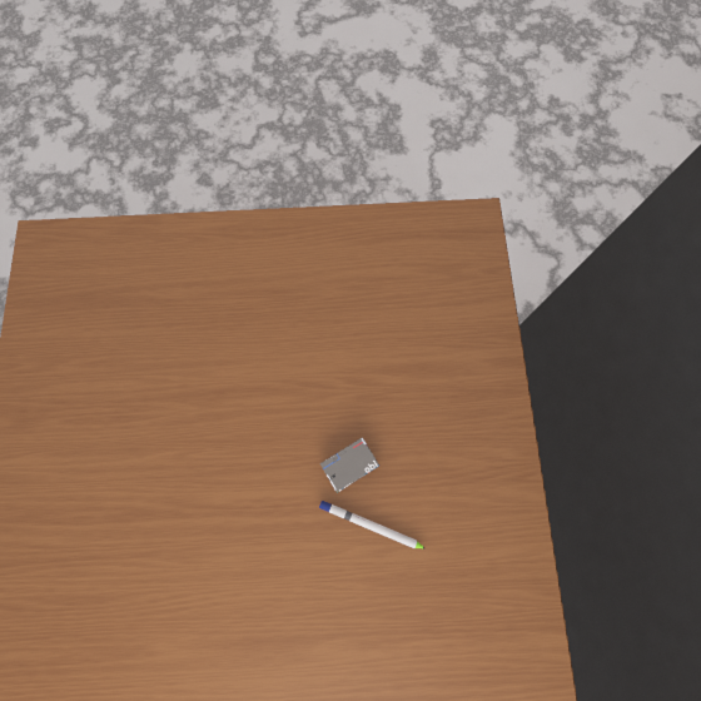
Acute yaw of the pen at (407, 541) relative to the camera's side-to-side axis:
22°
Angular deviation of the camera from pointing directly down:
16°
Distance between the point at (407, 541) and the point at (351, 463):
119 mm
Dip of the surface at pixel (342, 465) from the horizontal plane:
0°
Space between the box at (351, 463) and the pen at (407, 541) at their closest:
16 mm
